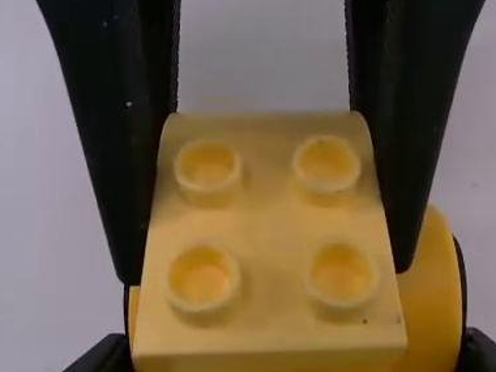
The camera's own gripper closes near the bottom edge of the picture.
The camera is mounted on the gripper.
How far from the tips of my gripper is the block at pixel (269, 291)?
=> 3.7 cm
